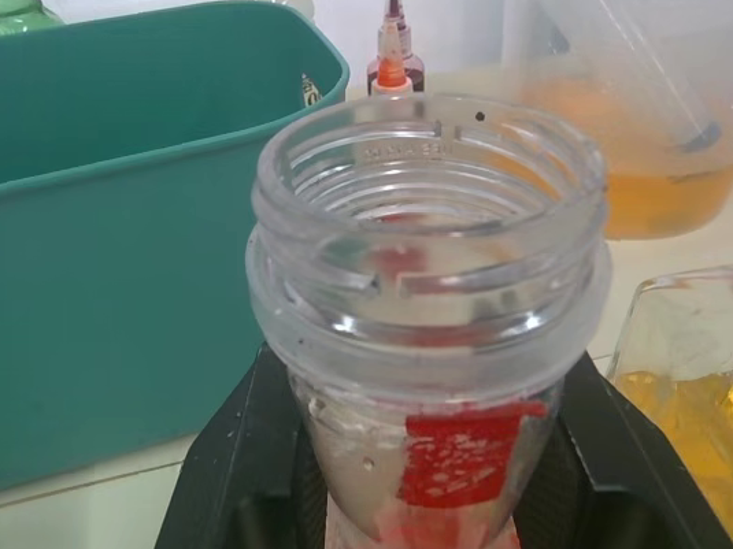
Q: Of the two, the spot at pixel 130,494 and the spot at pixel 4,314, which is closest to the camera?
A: The spot at pixel 4,314.
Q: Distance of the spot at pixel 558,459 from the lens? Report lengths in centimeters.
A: 6.3cm.
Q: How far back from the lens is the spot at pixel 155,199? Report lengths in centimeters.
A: 17.0cm.
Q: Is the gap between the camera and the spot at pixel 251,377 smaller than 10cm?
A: Yes.
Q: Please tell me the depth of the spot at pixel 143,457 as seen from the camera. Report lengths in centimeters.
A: 25.4cm.
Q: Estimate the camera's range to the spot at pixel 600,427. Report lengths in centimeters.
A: 6.4cm.
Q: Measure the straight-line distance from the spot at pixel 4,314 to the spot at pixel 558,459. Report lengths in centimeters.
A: 18.0cm.
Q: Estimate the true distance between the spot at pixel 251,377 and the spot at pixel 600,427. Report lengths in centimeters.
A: 4.3cm.
